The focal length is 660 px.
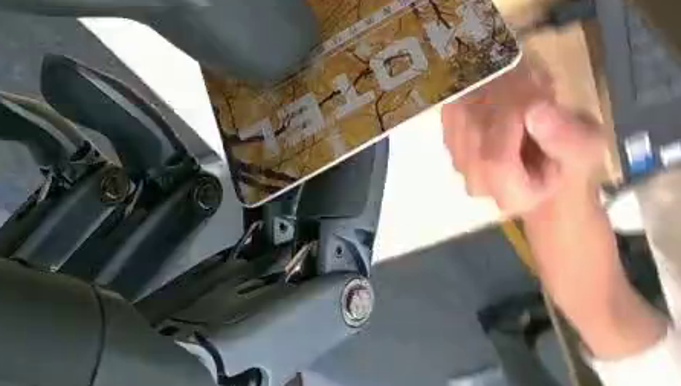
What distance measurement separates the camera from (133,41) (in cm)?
35.8

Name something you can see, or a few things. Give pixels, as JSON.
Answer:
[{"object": "hotel card", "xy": [356, 16]}]

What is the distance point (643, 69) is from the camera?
1.396ft

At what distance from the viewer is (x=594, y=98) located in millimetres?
473

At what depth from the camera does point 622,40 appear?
40.6 cm

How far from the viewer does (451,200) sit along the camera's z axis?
1.789 ft

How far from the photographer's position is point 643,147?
0.50 m
